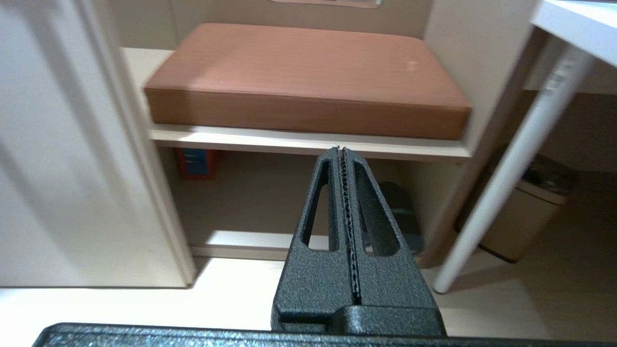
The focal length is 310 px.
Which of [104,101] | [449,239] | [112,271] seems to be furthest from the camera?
[449,239]

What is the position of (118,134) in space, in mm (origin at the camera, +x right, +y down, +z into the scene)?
(-323, -67, 524)

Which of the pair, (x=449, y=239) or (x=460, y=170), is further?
(x=449, y=239)

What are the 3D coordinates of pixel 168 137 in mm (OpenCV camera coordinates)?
(-297, -76, 655)

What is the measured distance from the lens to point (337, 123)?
677 millimetres

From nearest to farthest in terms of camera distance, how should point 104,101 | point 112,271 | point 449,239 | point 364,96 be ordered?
point 104,101 < point 364,96 < point 112,271 < point 449,239

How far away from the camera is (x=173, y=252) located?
740 millimetres

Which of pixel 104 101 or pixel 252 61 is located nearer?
pixel 104 101

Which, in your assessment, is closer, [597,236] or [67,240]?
[67,240]

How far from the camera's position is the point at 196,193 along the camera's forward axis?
1.014m

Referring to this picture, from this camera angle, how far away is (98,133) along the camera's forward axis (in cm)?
52.3

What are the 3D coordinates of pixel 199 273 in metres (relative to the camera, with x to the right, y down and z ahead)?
(-0.315, 0.285, 0.884)

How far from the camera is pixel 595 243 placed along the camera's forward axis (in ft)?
3.448

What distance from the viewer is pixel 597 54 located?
37.1 cm

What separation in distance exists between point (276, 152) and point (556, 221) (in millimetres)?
1071

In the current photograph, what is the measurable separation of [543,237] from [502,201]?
23.73 inches

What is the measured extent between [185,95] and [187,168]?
1.424ft

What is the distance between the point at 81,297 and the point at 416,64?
3.466 ft

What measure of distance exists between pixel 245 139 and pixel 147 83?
231 mm

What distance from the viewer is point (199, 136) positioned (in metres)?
0.666

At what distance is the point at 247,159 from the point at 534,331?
100.5cm

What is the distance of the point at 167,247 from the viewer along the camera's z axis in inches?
28.50

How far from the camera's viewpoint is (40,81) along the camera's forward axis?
0.462 metres
